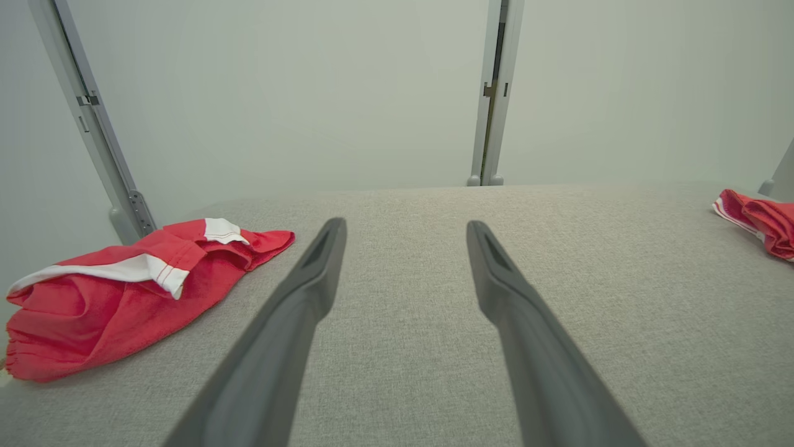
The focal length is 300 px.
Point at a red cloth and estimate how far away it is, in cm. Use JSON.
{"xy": [116, 297], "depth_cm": 23.5}
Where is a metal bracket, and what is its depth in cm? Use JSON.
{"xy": [144, 221], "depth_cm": 84.1}
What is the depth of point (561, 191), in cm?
49.3
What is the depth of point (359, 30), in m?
0.712
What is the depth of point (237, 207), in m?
0.477
